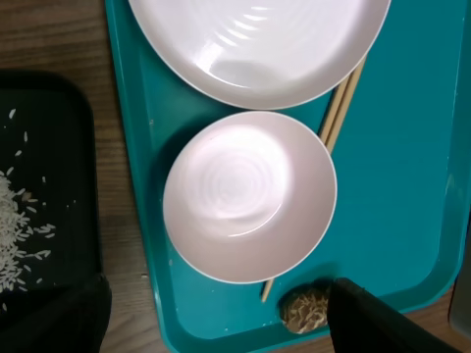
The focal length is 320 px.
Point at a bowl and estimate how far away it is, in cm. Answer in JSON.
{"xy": [251, 191], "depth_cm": 25.0}
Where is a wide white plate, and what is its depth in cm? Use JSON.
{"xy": [262, 53], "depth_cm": 23.0}
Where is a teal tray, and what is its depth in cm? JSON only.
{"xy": [391, 246], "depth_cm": 31.0}
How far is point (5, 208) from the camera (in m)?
0.22
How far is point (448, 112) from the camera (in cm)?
28.6
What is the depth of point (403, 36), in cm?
25.7
